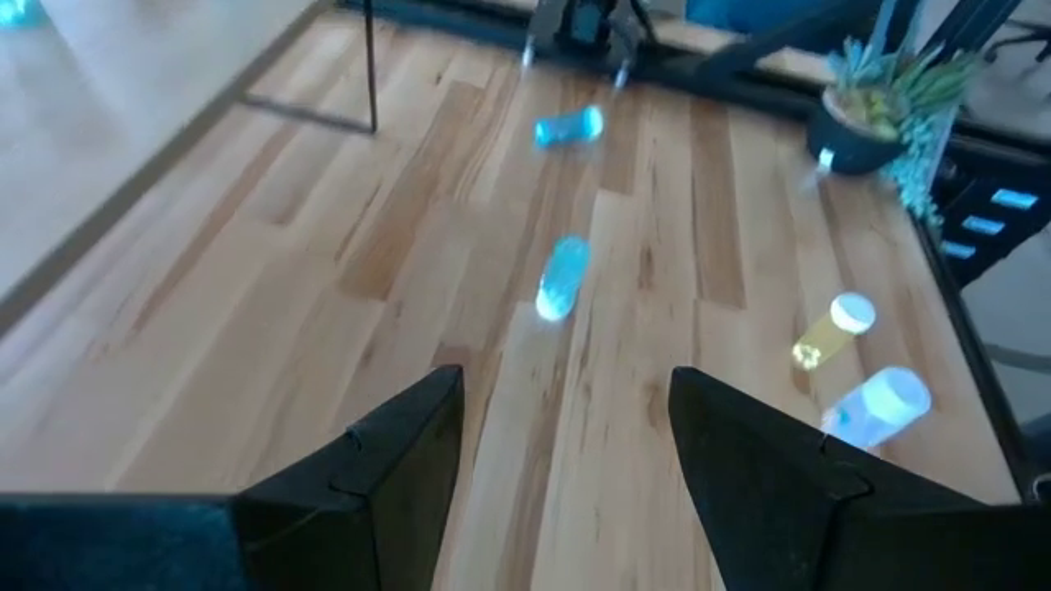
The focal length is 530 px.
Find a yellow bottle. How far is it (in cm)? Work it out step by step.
Location: (848, 319)
Opposite edges: (800, 365), (866, 299)
Size in the image = √((866 - 800)² + (365 - 299)²) = 93 px
Real size ≈ 6.6 cm
Depth = focal length × real size / size in the image = 530 × 6.6 / 93 = 37.6 cm
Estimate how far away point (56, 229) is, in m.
0.190
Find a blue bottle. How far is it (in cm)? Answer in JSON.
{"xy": [575, 125], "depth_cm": 50.2}
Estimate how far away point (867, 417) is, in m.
0.323
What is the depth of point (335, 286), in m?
0.367
